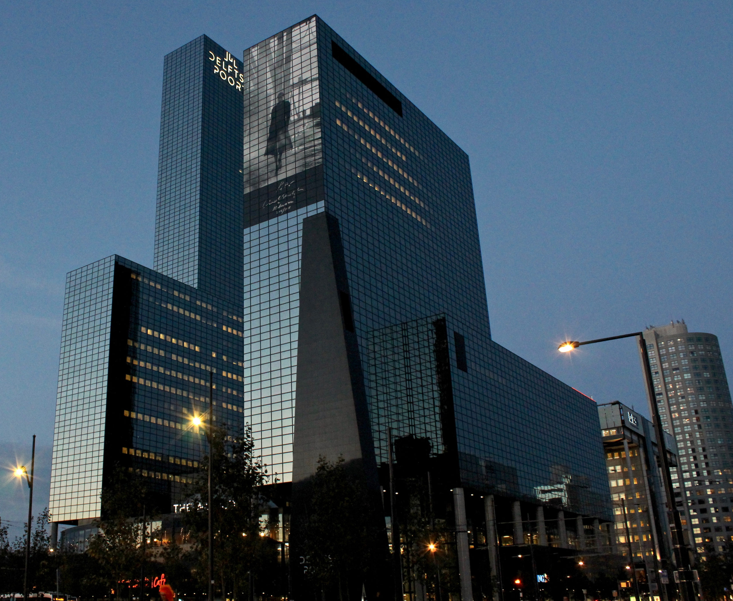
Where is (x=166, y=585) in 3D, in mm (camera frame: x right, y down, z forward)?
(-5809, 8296, 20594)

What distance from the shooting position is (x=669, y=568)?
23938 mm

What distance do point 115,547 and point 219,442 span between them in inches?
620

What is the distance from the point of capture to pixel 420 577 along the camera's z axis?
7212 cm

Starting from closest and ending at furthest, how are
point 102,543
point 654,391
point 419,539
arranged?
point 654,391 → point 102,543 → point 419,539

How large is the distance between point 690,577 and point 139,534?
175 ft

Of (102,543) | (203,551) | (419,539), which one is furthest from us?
(419,539)

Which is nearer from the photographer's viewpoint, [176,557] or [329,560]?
[176,557]

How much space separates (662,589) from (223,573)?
2797cm

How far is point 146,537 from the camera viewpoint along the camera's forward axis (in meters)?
60.8

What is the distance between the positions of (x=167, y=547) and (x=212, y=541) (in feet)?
88.2

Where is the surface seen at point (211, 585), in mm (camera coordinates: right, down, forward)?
(-7797, 14349, 35656)

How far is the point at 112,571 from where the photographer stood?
191ft

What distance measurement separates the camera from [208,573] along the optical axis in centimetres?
4297

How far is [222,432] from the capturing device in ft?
167

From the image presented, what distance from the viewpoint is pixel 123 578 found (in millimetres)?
58844

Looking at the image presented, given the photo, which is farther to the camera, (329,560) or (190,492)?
(329,560)

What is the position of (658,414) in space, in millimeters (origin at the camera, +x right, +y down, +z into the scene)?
(9099, 3562, 22078)

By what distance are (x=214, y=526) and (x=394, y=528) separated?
18.2 meters

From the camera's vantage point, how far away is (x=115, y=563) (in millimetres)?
57406

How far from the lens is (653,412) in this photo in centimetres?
2291

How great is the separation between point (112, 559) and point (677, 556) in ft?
161

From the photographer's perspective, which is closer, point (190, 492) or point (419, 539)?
point (190, 492)
